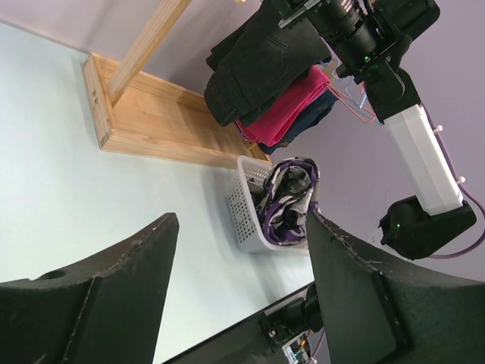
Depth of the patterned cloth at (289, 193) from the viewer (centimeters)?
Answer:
71.8 cm or so.
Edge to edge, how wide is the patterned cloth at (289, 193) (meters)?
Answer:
That'd be about 0.152 m.
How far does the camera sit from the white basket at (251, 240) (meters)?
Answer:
Estimated at 0.693 m.
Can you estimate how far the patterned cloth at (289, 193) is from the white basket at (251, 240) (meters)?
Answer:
Estimated: 0.144 m.
